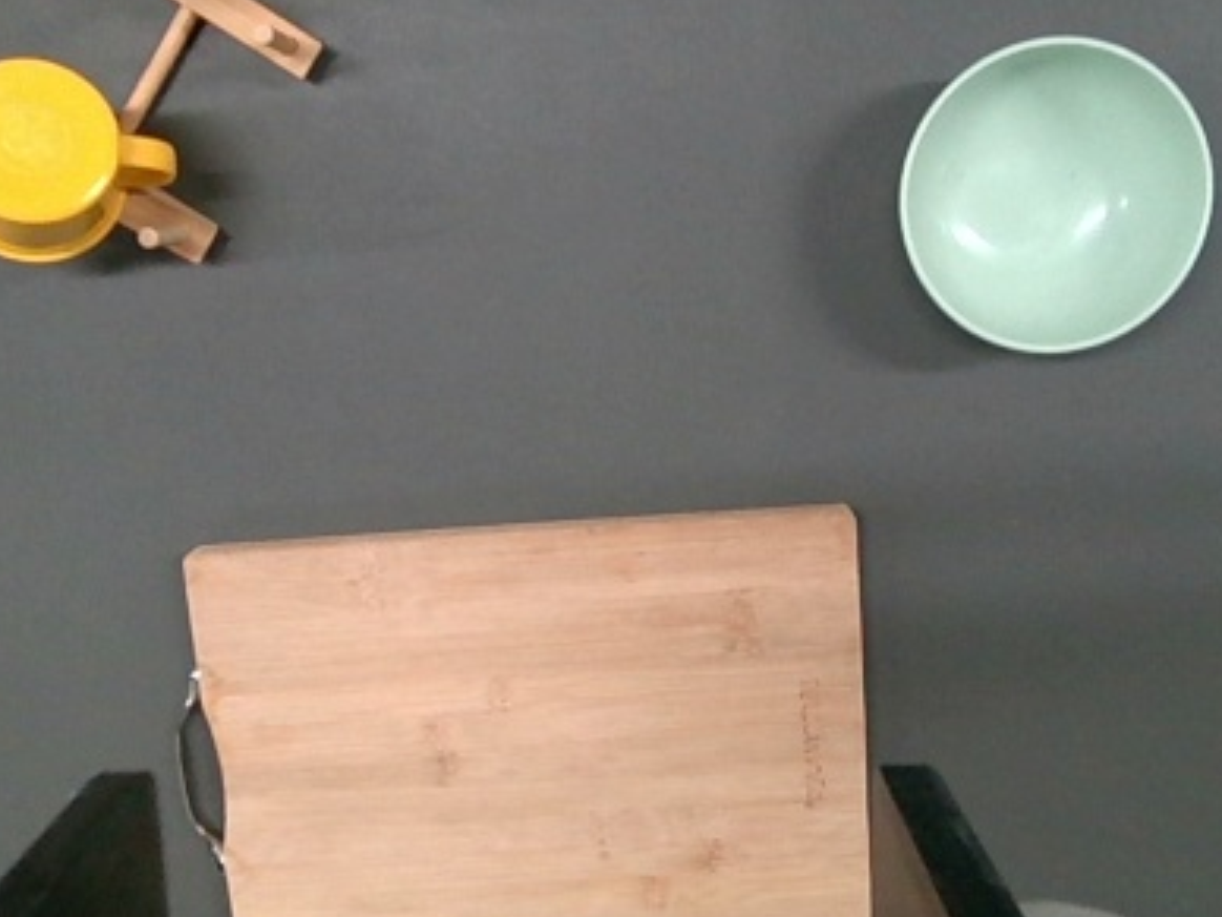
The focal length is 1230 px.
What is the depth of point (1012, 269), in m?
0.569
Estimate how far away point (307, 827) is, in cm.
62.4
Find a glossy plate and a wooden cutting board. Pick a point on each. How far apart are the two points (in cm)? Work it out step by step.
Glossy plate: pixel (1053, 196), depth: about 56.6 cm
Wooden cutting board: pixel (521, 748), depth: about 61.3 cm
Gap in the image plane: about 36.8 cm
Depth gap = 61.3 - 56.6 = 4.7 cm
Distance = sqrt(gap in the image plane^2 + depth gap^2) = sqrt(36.8^2 + 4.7^2) = 37.1 cm
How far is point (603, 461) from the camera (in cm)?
60.3
